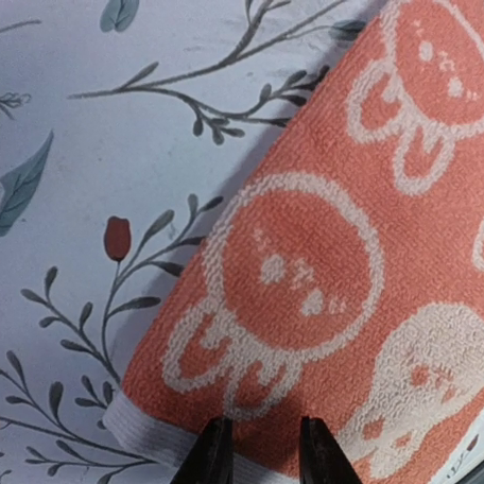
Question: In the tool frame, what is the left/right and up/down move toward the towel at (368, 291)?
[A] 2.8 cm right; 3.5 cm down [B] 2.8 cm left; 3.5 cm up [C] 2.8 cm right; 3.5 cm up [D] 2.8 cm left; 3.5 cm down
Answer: [C]

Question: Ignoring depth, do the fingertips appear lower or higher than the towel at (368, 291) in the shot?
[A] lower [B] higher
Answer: [A]

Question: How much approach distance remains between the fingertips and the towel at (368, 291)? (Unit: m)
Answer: 0.020 m.

